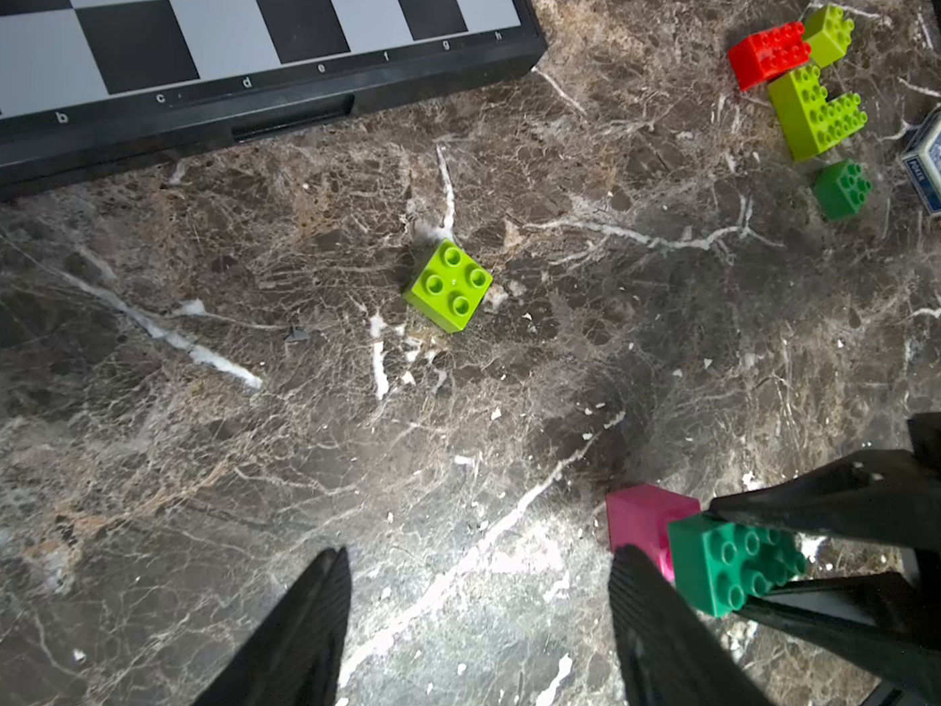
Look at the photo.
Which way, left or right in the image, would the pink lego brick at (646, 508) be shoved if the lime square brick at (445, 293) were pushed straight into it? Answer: Right.
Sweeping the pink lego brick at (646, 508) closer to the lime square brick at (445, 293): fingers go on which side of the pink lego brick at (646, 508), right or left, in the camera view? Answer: Right.
